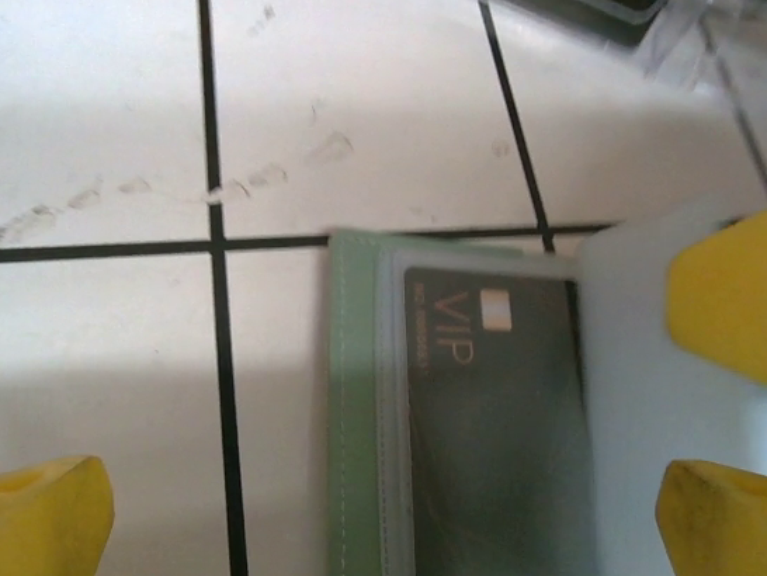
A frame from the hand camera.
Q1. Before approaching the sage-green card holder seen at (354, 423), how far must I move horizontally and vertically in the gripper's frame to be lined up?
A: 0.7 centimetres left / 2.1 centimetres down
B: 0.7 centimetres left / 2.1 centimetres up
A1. A

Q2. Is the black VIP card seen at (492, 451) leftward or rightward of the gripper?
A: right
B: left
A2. A

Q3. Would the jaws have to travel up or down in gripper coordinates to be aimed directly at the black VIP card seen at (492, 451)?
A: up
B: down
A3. B

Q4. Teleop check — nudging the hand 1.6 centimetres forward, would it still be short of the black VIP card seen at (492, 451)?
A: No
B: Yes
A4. B

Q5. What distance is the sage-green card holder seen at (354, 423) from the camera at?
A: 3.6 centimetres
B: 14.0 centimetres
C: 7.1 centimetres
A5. B

